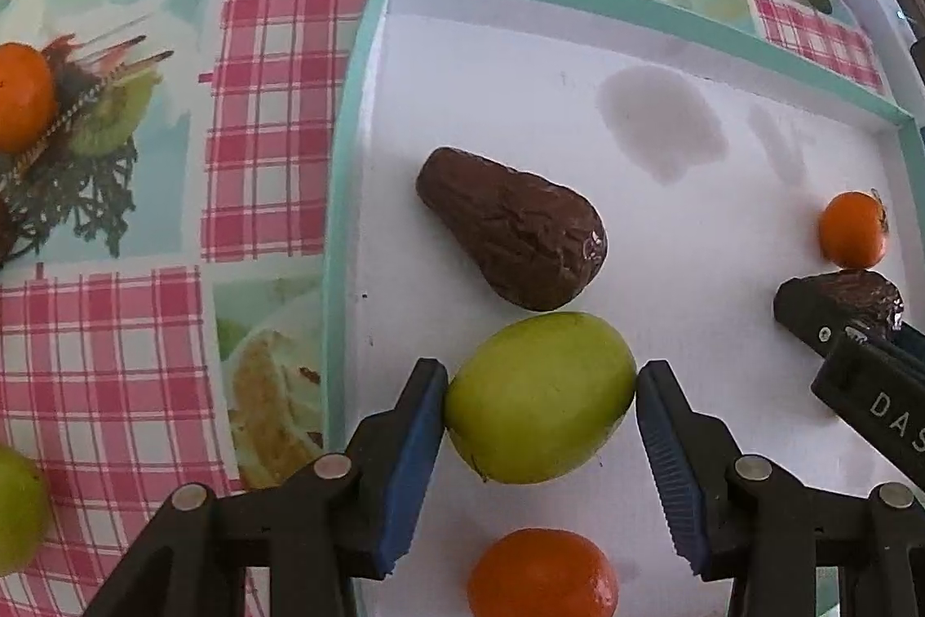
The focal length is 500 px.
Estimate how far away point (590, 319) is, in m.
0.119
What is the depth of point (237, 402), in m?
0.113
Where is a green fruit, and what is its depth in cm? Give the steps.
Position in the image: (548, 388)
Endpoints: (485, 341), (596, 451)
Size in pixels = sqrt((596 - 485)^2 + (451 - 341)^2) = 156 px
Physical size ≈ 3.5 cm
Depth = focal length * physical size / size in pixels = 500 * 3.5 / 156 = 11.2 cm
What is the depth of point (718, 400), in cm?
16.2
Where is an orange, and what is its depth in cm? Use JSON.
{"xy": [543, 591], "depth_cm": 9.8}
